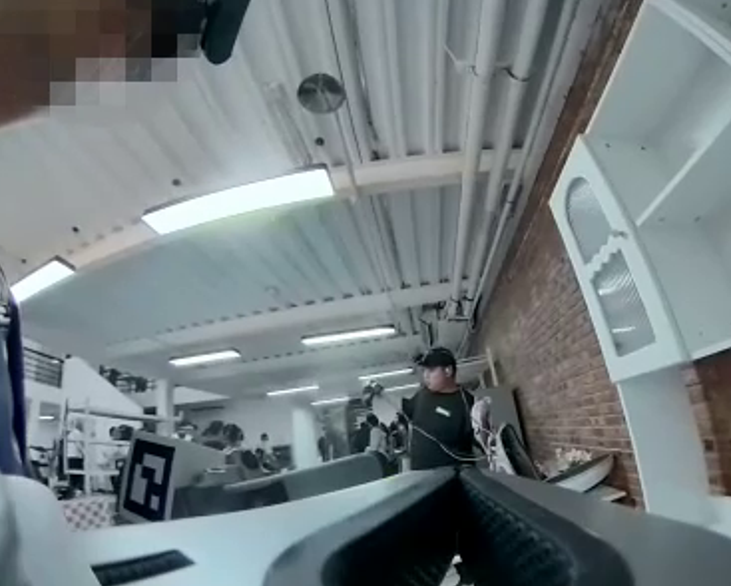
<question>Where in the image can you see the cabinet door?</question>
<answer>(612, 274)</answer>
